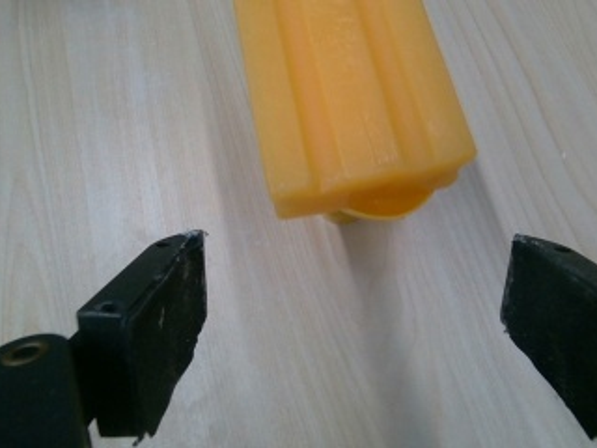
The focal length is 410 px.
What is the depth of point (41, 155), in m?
0.237
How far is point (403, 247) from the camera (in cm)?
21.2
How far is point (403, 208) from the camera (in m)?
0.156
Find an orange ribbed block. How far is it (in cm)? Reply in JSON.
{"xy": [366, 139], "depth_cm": 13.7}
